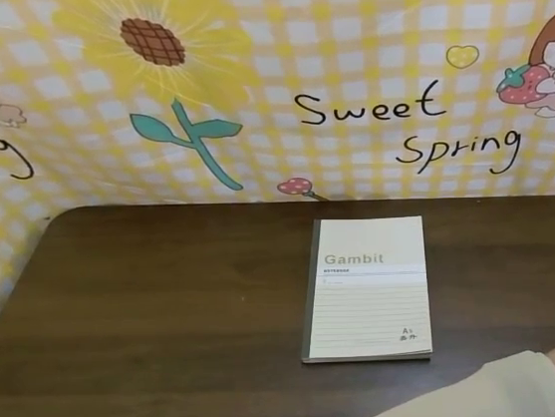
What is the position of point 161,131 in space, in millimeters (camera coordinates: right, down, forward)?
(-133, -102, 636)

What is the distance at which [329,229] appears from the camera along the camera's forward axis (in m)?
0.645

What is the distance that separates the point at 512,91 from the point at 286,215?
368 millimetres

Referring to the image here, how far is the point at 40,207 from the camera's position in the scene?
80.5cm

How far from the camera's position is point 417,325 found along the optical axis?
530mm

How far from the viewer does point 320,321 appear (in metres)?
0.565

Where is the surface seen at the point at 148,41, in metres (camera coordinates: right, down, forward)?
(-0.114, -0.171, 0.502)

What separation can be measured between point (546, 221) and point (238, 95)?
1.434 ft

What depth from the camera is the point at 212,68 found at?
51.0 centimetres

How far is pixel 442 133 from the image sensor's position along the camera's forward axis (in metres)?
0.553

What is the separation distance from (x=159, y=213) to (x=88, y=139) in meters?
0.179

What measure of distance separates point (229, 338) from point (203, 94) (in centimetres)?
31.0

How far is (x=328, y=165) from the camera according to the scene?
2.053ft

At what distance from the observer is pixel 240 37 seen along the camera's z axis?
0.457 meters

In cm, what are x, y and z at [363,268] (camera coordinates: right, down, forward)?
(10.6, 8.3, 59.8)

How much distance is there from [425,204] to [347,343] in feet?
0.870

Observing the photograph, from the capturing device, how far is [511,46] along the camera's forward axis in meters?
0.444

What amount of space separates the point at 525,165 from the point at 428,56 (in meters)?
0.246
